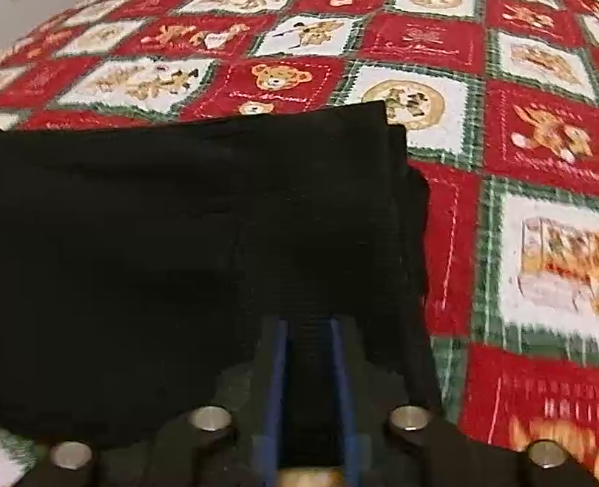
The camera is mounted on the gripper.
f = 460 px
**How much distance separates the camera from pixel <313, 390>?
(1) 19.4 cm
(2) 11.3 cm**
(2)

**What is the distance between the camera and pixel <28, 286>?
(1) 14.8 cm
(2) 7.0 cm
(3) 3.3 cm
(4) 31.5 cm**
(1)

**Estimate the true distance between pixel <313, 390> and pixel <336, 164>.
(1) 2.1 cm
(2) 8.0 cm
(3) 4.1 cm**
(2)

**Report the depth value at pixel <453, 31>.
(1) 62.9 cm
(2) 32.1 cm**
(2)

